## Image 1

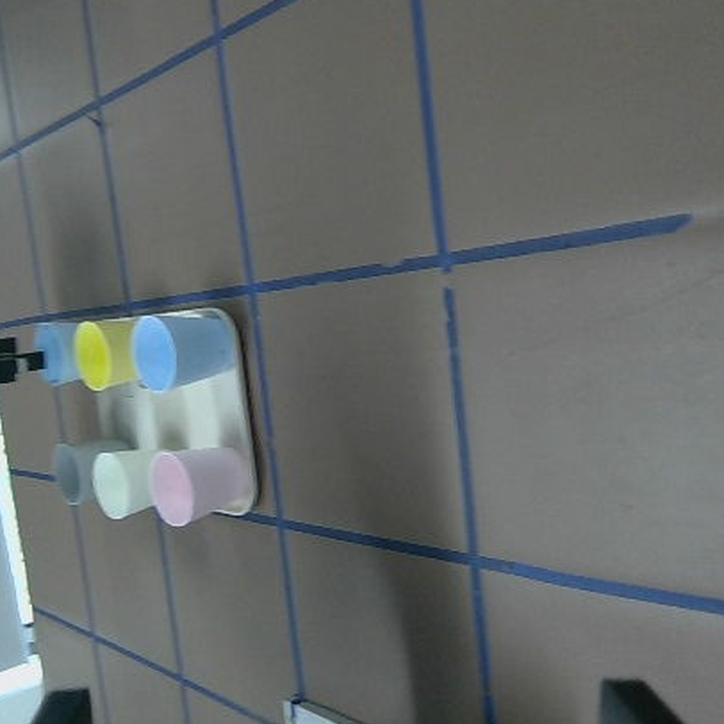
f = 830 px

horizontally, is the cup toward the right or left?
left
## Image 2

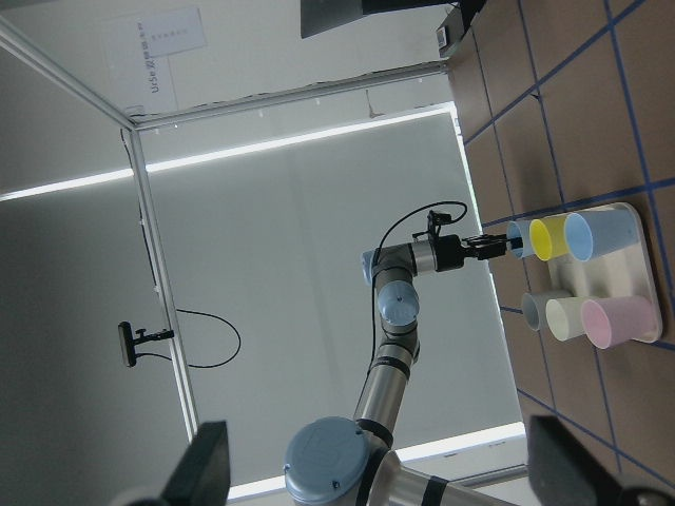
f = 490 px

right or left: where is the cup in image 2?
right
